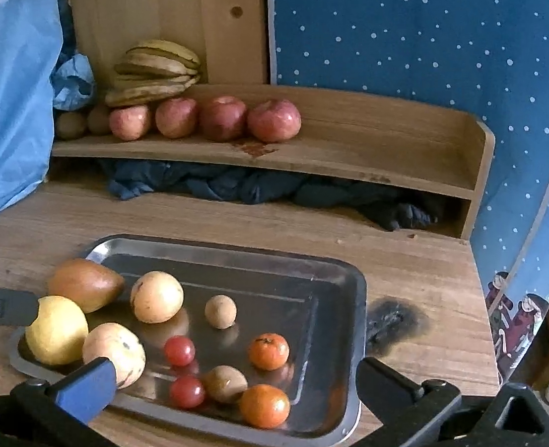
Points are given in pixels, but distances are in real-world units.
Between the spot at pixel (x=426, y=191) and the spot at pixel (x=165, y=33), the distance is 439 mm.
Relative to the camera, the spot at pixel (x=426, y=191) sits at a depth of 422 mm.
The direct distance between the spot at pixel (x=166, y=394) and the spot at pixel (x=233, y=67) works out to 444 mm.
The range from the camera to the spot at pixel (x=147, y=185) is 507 mm.
